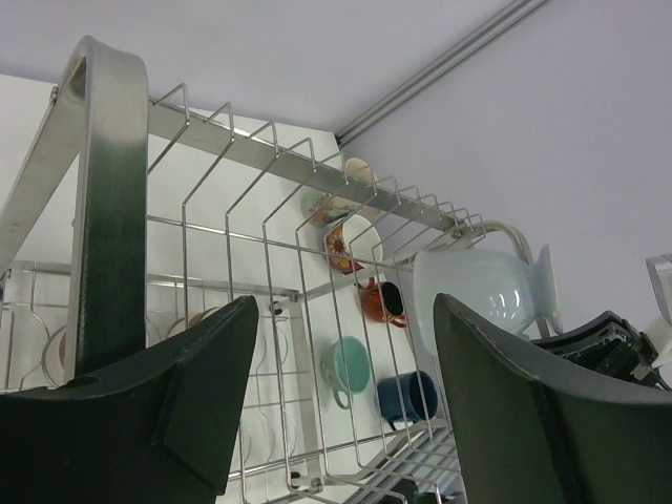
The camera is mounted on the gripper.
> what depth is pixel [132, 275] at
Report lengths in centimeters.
Measured from the camera, pixel [132, 275] is 13.0 centimetres away.
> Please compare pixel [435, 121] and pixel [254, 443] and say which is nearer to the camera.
Between pixel [254, 443] and pixel [435, 121], the nearer to the camera turns out to be pixel [254, 443].
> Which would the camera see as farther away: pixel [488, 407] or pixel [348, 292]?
Given pixel [488, 407] and pixel [348, 292], the farther one from the lens is pixel [348, 292].
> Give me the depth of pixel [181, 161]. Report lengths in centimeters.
The camera depth at pixel [181, 161] is 65.6 centimetres.
